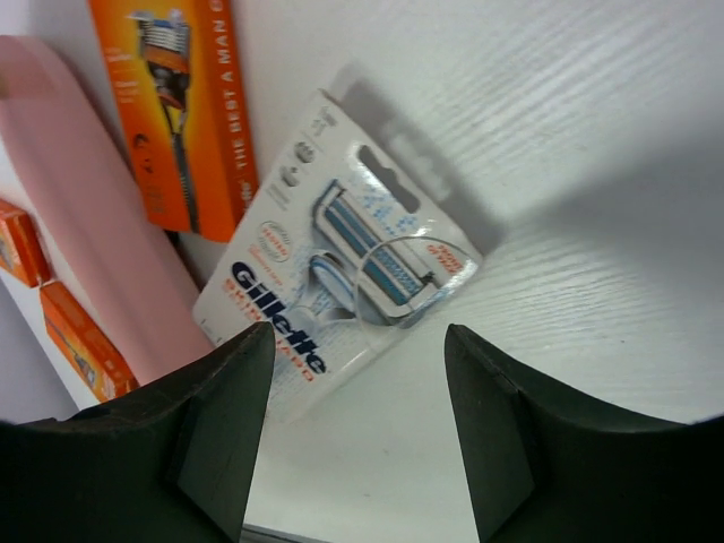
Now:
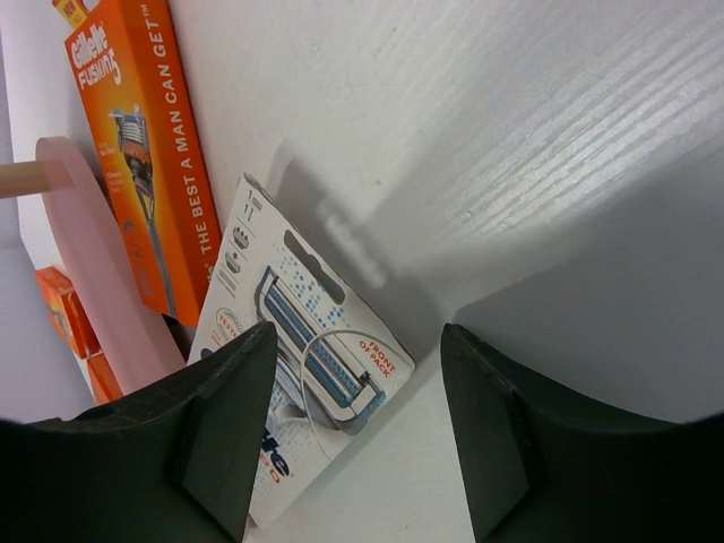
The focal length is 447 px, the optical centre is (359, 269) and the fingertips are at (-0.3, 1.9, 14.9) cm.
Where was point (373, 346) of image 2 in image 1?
[442, 249]
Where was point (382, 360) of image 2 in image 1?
[450, 260]
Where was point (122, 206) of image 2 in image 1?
[135, 118]
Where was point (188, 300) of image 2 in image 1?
[220, 215]
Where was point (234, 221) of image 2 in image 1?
[298, 136]
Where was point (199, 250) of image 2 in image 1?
[234, 166]
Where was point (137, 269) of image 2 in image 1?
[146, 186]
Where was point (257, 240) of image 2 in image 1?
[324, 155]
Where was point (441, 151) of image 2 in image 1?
[527, 81]
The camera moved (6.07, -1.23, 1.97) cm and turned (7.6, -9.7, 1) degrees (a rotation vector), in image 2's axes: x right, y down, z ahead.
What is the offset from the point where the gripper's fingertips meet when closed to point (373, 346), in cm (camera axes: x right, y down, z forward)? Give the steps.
Match in image 1: (442, 249)
Lens distortion: small
Corrected for the turn = (442, 249) rotated by (-7.6, 9.7, -1) degrees = (524, 307)
Parallax in x = 524 - 373 = 151 px
Pixels from centre = 524 - 359 = 165 px
Depth = (focal length · move right - pixels from centre · move ahead) / parallax = (447 · 6.07 - 165 · 1.97) / 151 = (2713.29 - 325.05) / 151 = 2388.24 / 151 = 15.8 cm
Right of the camera = (x - centre x) · depth / focal length = (373 - 359) · 15.8 / 447 = 0.5 cm
Down from the camera = (y - centre y) · depth / focal length = (346 - 269) · 15.8 / 447 = 2.7 cm
Offset = (right, down, depth) - fingertips = (0.5, 2.7, 15.8) - (-0.3, 1.9, 14.9) = (0.8, 0.8, 0.9) cm
Would closing now pinch that exact spot? maybe
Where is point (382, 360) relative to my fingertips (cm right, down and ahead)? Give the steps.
Match in image 1: (450, 260)
Lens distortion: small
Corrected for the turn = (450, 260) rotated by (-7.6, 9.7, -1) degrees = (534, 318)
Parallax in x = 534 - 382 = 152 px
Pixels from centre = 534 - 359 = 175 px
Depth = (focal length · move right - pixels from centre · move ahead) / parallax = (447 · 6.07 - 175 · 1.97) / 152 = (2713.29 - 344.75) / 152 = 2368.54 / 152 = 15.6 cm
Right of the camera = (x - centre x) · depth / focal length = (382 - 359) · 15.6 / 447 = 0.8 cm
Down from the camera = (y - centre y) · depth / focal length = (360 - 269) · 15.6 / 447 = 3.2 cm
Offset = (right, down, depth) - fingertips = (0.8, 3.2, 15.6) - (-0.3, 1.9, 14.9) = (1.1, 1.3, 0.7) cm
Would closing now pinch that exact spot? maybe
